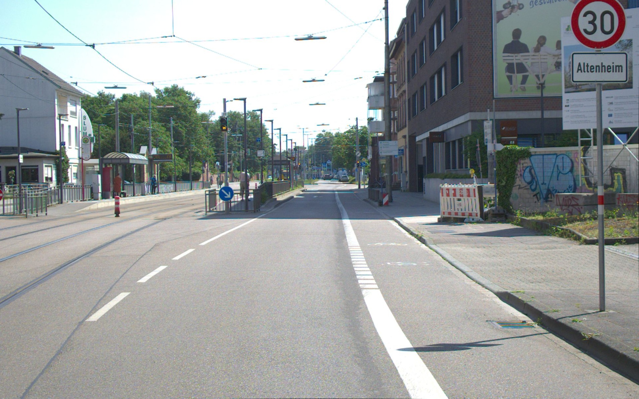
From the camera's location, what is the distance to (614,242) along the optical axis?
2215cm

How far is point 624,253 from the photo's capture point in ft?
67.2

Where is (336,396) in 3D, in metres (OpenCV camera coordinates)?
(0.13, 1.43, 8.16)

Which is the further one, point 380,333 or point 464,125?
point 464,125

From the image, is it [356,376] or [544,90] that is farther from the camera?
[544,90]

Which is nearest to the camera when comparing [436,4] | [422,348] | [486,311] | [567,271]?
[422,348]

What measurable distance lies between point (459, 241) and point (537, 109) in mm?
25409

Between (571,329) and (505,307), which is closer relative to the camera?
(571,329)

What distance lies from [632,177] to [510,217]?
3.75 meters

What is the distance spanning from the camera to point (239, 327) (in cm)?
1191

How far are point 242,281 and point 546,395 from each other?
905 centimetres

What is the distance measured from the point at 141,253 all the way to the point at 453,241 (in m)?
7.37

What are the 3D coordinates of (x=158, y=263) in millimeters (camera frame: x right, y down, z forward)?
(-2774, 1187, 19871)

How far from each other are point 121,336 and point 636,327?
16.4 ft

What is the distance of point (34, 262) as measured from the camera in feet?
68.1

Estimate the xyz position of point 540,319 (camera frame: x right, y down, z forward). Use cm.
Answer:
(247, 137, 1264)

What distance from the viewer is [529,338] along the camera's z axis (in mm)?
11233

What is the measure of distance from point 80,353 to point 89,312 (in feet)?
10.7

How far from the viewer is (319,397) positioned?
7963 millimetres

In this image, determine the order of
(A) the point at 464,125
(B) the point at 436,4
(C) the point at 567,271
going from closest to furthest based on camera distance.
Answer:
(C) the point at 567,271 < (A) the point at 464,125 < (B) the point at 436,4

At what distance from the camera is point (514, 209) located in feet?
110

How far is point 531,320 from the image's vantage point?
12543mm

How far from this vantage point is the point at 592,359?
990 centimetres
